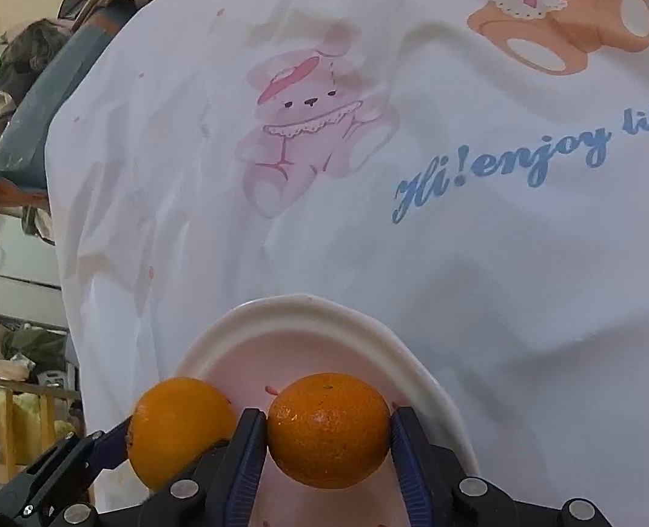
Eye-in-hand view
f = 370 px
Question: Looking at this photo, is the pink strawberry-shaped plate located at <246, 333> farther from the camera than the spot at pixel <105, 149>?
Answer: no

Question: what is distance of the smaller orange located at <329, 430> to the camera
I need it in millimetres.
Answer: 100 millimetres

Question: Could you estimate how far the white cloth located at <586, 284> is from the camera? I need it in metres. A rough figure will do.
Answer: 0.10 metres

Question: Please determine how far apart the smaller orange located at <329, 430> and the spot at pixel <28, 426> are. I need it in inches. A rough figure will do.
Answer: 75 inches

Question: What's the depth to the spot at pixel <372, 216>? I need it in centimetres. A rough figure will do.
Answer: 16 centimetres

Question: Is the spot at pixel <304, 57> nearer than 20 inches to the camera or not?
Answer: yes

